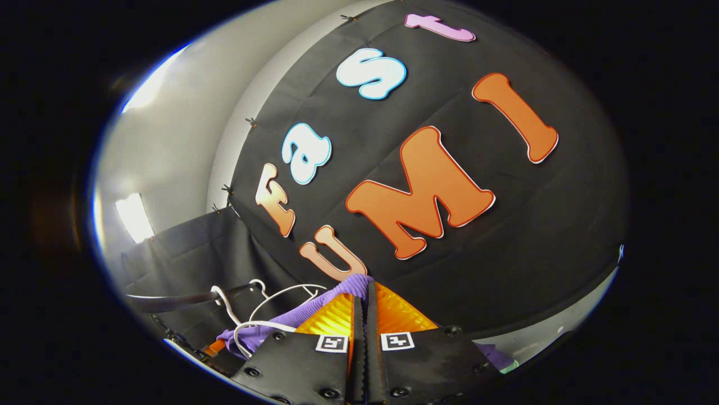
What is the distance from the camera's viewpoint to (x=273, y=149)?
77.6 cm

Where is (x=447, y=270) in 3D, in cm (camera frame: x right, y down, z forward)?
(30.9, 25.7, 55.7)

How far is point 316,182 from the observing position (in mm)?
689

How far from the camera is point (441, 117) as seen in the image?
1.409 ft

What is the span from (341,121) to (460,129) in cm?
40.3

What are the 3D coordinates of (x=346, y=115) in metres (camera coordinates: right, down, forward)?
(-0.054, -0.372, 0.563)

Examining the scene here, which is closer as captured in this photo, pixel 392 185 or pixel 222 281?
pixel 392 185

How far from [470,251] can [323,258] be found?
606 mm

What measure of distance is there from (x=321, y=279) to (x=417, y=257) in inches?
20.99

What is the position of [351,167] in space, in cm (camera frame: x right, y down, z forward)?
(-3.5, -15.3, 60.2)

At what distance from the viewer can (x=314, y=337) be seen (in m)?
0.062

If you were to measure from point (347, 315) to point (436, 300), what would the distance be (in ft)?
2.349

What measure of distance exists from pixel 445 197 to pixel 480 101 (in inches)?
14.40

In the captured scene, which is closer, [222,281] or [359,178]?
[359,178]

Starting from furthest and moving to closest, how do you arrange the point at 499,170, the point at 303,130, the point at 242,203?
the point at 242,203 → the point at 303,130 → the point at 499,170

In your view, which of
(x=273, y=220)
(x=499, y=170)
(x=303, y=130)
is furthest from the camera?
(x=273, y=220)

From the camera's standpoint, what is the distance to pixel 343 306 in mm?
102

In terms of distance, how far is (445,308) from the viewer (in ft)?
2.013

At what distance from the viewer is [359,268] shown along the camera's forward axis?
2.307ft

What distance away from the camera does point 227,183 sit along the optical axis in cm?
110.4

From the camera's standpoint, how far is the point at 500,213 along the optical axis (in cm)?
43.2

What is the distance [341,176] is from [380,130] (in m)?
0.228

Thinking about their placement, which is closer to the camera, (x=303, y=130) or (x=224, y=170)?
(x=303, y=130)
